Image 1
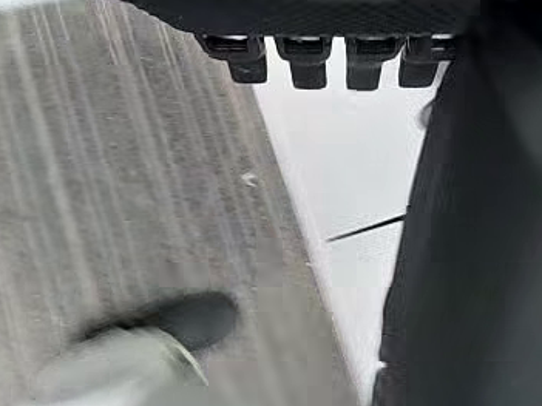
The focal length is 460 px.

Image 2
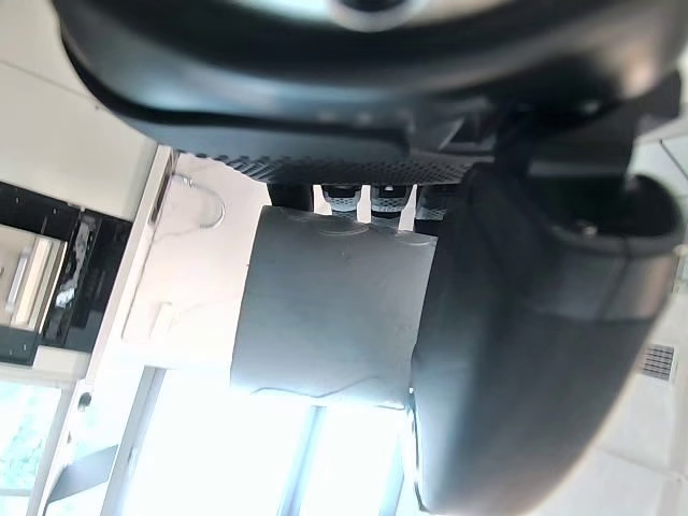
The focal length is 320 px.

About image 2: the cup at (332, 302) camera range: 10.5 centimetres
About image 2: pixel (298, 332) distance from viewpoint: 10.3 centimetres
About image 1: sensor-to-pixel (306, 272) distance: 63.2 centimetres
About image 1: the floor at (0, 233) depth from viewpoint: 60.5 centimetres
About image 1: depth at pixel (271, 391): 61.3 centimetres
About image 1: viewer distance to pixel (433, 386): 6.4 centimetres
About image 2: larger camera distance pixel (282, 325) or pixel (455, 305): pixel (282, 325)
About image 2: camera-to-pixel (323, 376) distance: 10.2 centimetres
